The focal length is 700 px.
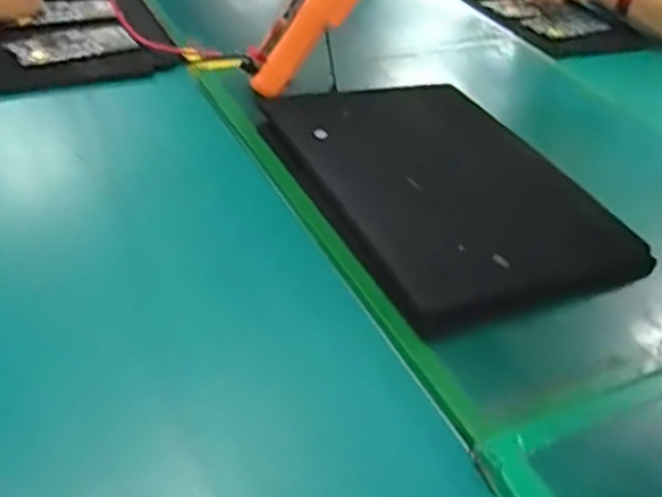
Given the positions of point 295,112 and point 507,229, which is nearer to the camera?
point 507,229

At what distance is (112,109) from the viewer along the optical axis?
30.45 inches

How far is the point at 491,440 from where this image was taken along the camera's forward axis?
463 millimetres

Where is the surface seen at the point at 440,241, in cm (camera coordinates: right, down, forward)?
(9.1, -0.6, 58.0)

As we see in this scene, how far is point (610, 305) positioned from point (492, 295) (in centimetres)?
82.8

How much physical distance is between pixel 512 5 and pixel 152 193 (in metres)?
0.675

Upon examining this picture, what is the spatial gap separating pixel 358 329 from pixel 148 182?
0.891 ft

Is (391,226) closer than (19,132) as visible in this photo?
Yes

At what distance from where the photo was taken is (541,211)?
1.961 ft

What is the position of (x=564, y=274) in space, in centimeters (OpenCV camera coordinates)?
(18.7, 2.0, 55.8)

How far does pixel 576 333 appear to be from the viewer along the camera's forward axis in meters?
1.259

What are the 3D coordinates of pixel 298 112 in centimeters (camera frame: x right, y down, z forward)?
(-3.4, -14.0, 72.3)

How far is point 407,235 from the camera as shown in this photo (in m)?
0.585

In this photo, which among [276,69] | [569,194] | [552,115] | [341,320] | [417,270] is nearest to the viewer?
[417,270]

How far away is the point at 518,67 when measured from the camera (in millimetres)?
1323

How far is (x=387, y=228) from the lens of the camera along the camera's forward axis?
1.944 ft

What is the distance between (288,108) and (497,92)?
75.1 cm

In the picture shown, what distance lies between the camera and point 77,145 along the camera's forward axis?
2.420 feet

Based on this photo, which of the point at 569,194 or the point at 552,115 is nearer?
the point at 569,194

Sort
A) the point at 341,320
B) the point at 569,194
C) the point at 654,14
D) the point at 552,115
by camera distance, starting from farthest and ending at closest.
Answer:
1. the point at 552,115
2. the point at 654,14
3. the point at 341,320
4. the point at 569,194

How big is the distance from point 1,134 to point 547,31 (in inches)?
29.27

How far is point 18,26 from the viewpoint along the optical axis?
89.6 centimetres

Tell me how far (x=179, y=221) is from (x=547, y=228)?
0.374 metres
